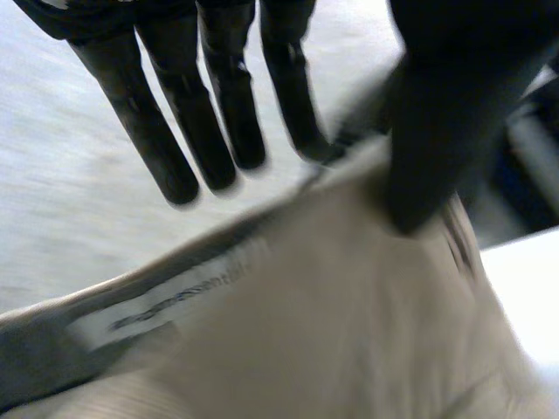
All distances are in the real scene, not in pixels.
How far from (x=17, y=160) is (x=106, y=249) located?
0.209m

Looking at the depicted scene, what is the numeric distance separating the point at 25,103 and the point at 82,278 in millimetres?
341

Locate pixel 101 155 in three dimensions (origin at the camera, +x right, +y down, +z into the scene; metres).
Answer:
(-0.345, -0.110, 0.659)

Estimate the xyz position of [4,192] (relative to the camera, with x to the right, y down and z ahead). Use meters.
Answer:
(-0.443, -0.032, 0.547)

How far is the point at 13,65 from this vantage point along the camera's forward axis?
0.633 meters

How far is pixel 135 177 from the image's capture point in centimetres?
68.2

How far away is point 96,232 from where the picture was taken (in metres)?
0.601

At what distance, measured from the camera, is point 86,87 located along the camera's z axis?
0.697 metres

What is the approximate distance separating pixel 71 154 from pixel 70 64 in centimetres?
21.4

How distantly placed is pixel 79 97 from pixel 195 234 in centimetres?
35.9

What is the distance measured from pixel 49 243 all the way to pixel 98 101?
314 millimetres

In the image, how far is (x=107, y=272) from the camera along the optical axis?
0.586 meters

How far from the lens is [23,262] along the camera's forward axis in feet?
1.723

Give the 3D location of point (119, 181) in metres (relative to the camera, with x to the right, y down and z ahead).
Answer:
(-0.311, -0.061, 0.660)

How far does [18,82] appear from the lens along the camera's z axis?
0.626 meters

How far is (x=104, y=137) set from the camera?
67.7cm

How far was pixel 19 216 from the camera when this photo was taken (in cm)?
54.6

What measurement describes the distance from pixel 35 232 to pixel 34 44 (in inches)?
15.63
